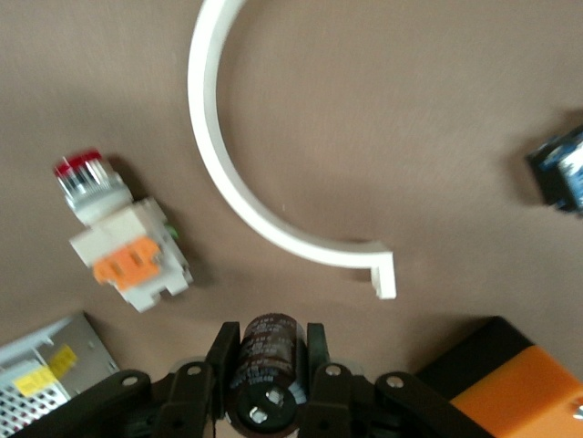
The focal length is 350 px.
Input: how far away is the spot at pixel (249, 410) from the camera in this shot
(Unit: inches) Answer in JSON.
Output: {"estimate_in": 4.8}
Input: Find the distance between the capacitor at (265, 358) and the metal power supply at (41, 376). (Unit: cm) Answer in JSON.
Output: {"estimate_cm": 12.5}
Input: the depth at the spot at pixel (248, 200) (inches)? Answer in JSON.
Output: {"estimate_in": 6.6}
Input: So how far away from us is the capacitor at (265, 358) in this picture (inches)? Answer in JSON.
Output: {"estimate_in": 5.1}
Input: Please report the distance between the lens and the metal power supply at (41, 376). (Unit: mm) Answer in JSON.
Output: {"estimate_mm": 172}
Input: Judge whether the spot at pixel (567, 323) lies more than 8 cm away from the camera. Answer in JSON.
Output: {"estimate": true}
